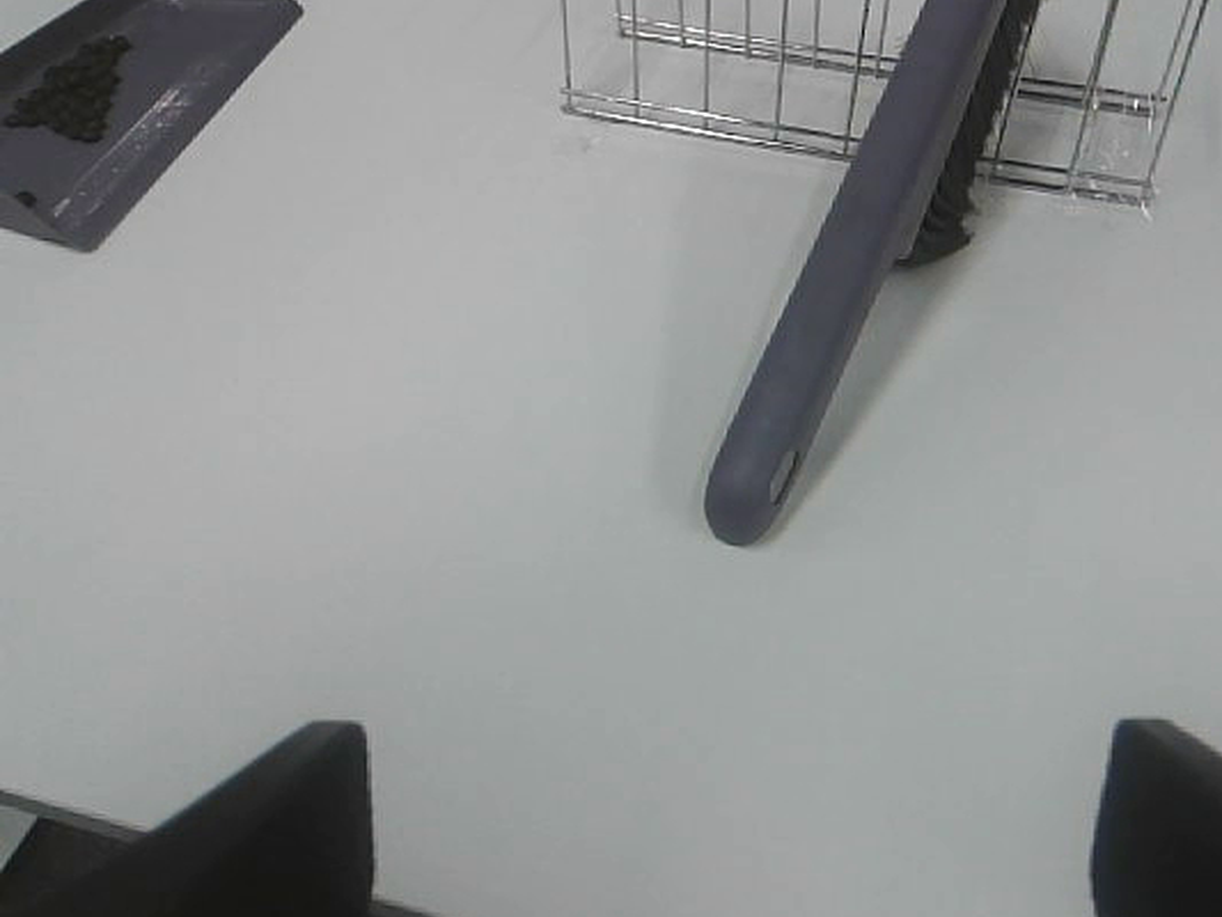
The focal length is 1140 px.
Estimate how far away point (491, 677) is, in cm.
38.7
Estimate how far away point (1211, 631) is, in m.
0.405
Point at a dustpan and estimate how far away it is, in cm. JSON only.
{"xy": [173, 95], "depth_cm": 58.7}
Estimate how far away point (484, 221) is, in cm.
53.7
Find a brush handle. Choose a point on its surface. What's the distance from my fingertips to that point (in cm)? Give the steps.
Where the fingertips would meet: at (736, 801), depth ≈ 12.0 cm
Brush handle: at (835, 315), depth ≈ 42.0 cm
Ahead = object depth − fingertip depth = 42.0 − 12.0 = 30.0 cm
Right of the fingertips ≈ 3.7 cm
Down from the fingertips ≈ -10.0 cm
Total distance = √(ahead² + right² + down²) = √(30.0² + 3.7² + (-10.0)²) = 31.8 cm
